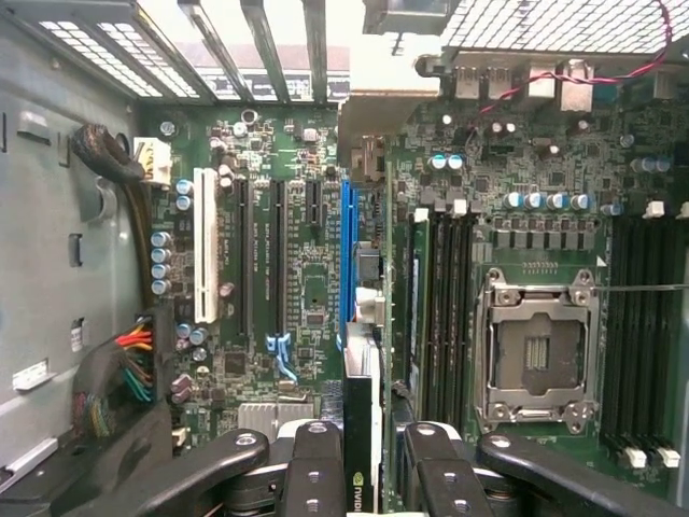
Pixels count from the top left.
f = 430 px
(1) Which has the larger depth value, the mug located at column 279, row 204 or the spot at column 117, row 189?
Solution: No mug in this image.
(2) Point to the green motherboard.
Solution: column 313, row 290
